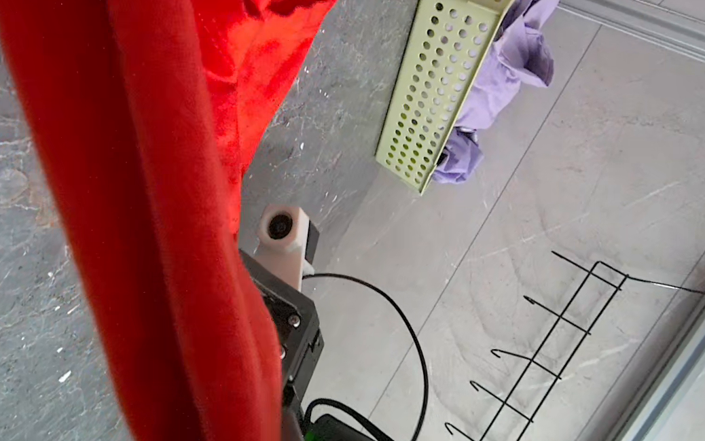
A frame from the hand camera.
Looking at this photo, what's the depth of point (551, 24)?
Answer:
Depth: 756 millimeters.
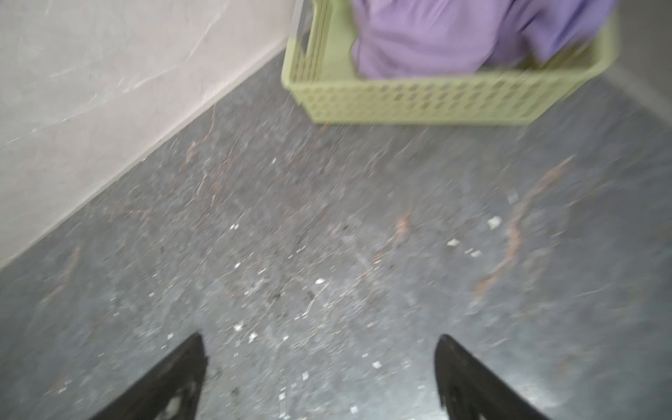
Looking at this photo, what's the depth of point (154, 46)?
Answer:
Depth: 338 millimeters.
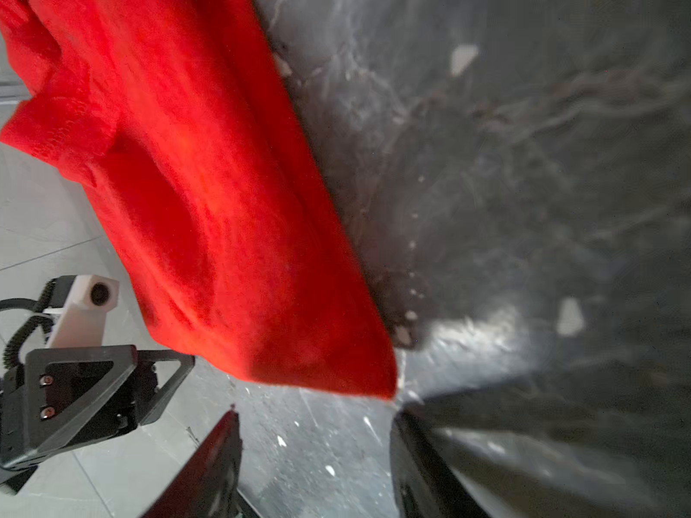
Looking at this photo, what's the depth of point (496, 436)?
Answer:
Depth: 75 millimeters.
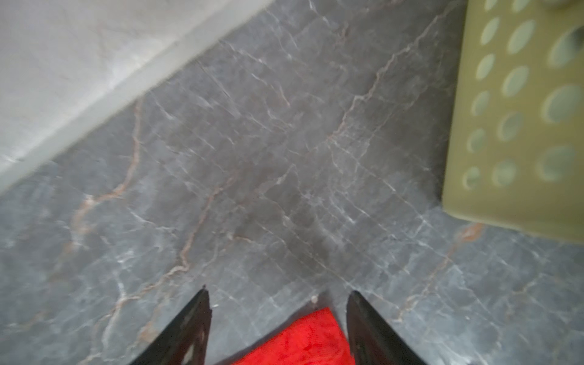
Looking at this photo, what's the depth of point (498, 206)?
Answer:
Depth: 71 millimeters.
